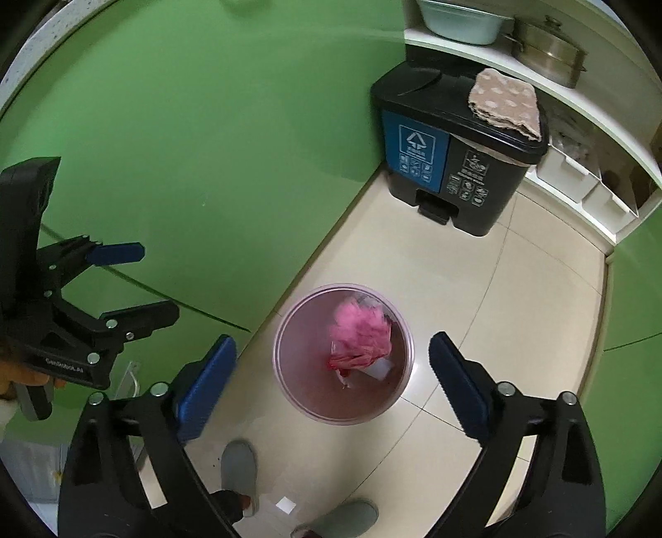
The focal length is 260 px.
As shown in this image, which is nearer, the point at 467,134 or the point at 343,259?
the point at 467,134

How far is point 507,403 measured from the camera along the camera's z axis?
2.22 inches

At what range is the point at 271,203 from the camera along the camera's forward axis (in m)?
0.45

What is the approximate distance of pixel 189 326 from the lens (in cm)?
40.7

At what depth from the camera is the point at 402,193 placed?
2.421 ft

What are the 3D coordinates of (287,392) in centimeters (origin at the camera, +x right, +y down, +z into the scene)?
(-6.5, 18.6, 34.6)

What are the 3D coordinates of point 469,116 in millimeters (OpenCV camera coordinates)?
(267, -291, 374)

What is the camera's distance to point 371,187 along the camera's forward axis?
0.81 metres

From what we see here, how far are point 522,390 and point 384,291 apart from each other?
490mm

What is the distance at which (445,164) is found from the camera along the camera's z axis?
0.52 metres

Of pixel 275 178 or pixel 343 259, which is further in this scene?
pixel 343 259

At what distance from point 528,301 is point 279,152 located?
28.73 inches

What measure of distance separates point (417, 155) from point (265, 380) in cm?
69.9

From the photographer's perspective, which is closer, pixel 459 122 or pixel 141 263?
pixel 141 263

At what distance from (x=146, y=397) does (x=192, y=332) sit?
0.41m

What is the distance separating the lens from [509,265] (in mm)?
615

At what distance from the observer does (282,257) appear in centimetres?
56.9
